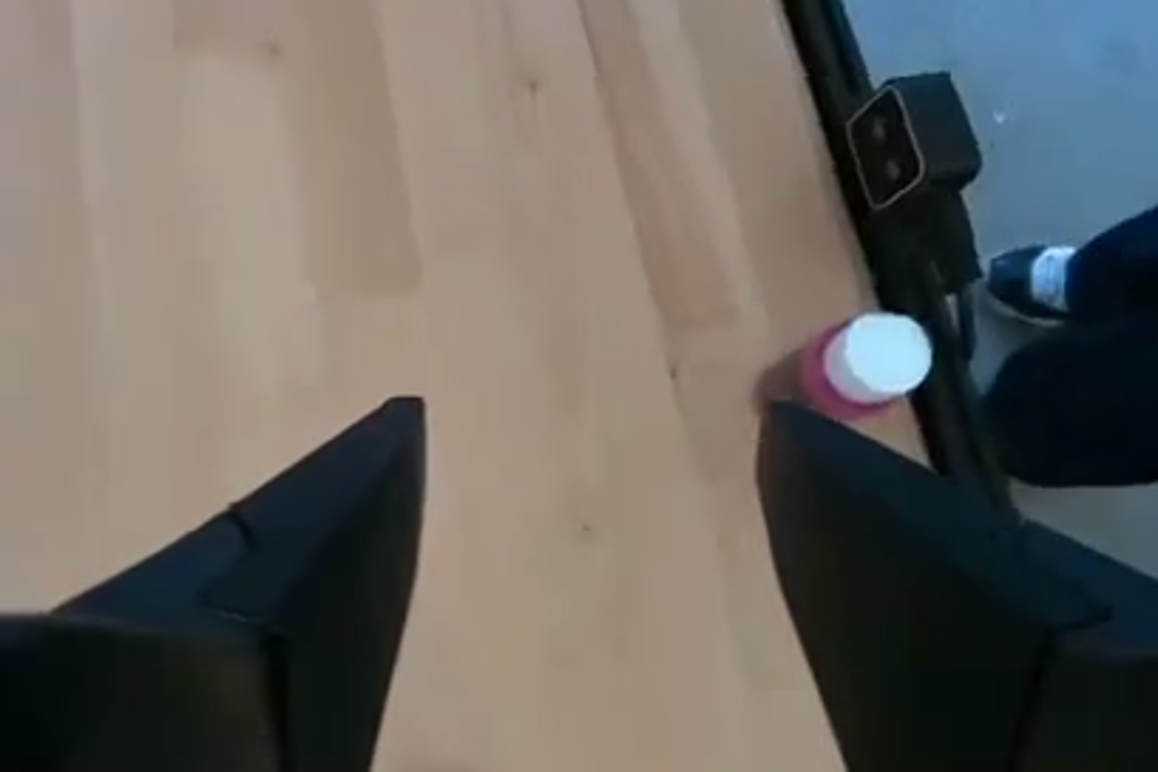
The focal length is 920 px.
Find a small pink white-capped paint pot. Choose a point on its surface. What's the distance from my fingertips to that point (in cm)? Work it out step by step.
Where the fingertips would meet: at (590, 439), depth: about 11.0 cm
Small pink white-capped paint pot: at (867, 364), depth: about 28.8 cm
Forward = object depth - fingertip depth = 28.8 - 11.0 = 17.8 cm
Right of the fingertips: about 10.4 cm
Down from the fingertips: about 0.8 cm
Total distance = sqrt(forward^2 + right^2 + down^2) = sqrt(17.8^2 + 10.4^2 + 0.8^2) = 20.6 cm
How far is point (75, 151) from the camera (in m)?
0.41
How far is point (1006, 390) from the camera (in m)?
1.16
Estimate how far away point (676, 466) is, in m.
0.38
